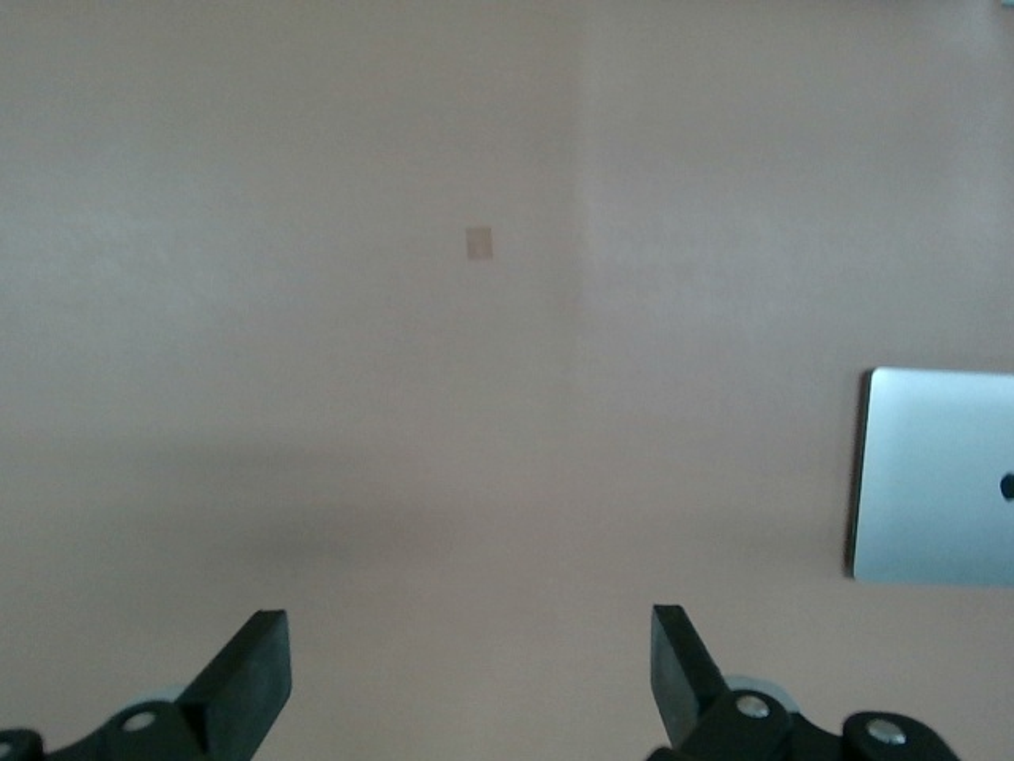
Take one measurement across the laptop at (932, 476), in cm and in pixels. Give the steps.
True size ~ 21.1 cm
Opposite edges: (932, 370), (932, 582)
Apparent size = 582 - 370 = 212 px
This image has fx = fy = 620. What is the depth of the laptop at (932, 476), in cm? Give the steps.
Distance = focal length * true size / apparent size = 620 * 21.1 / 212 = 61.7 cm
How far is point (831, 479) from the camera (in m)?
0.600
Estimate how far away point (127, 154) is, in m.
0.560
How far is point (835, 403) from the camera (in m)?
0.595
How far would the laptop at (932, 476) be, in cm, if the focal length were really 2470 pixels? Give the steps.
Distance = focal length * true size / apparent size = 2470 * 21.1 / 212 = 245.8 cm
